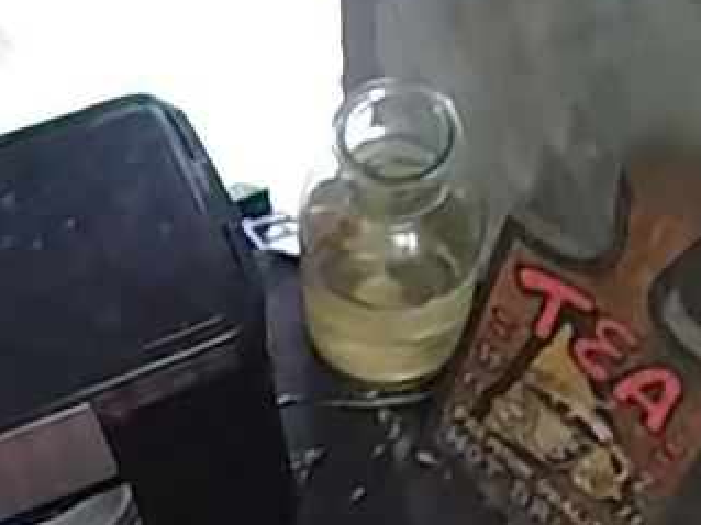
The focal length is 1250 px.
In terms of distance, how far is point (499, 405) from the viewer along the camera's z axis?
675 mm

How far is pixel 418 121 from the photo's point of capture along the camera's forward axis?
0.680 m

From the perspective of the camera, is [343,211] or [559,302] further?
[343,211]

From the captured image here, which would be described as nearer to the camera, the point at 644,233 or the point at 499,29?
the point at 644,233

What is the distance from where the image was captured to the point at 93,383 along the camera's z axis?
48.3cm

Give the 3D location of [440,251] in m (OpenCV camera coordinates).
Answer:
(0.052, -0.006, 0.720)

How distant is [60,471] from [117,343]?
0.074 metres

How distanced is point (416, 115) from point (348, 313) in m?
0.139

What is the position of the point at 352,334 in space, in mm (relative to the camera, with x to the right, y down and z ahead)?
(1, 44, 753)

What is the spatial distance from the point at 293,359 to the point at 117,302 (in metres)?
0.265

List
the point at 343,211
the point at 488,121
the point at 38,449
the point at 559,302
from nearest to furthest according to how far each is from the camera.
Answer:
the point at 38,449
the point at 559,302
the point at 343,211
the point at 488,121

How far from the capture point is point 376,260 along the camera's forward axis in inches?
28.77

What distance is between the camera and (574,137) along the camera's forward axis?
680 mm

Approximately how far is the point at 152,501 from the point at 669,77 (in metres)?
0.344

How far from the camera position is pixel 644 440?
0.608m

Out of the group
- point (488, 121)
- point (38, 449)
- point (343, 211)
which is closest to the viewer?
point (38, 449)

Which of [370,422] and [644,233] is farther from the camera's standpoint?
[370,422]

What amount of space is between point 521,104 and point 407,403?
19.3 cm

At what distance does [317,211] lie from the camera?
71.1 centimetres

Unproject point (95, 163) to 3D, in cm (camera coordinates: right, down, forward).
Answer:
(-10.7, -4.2, 52.4)

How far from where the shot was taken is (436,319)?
71.5 cm

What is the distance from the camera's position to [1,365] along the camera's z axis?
48.2 centimetres

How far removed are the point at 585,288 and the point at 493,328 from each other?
0.078 metres
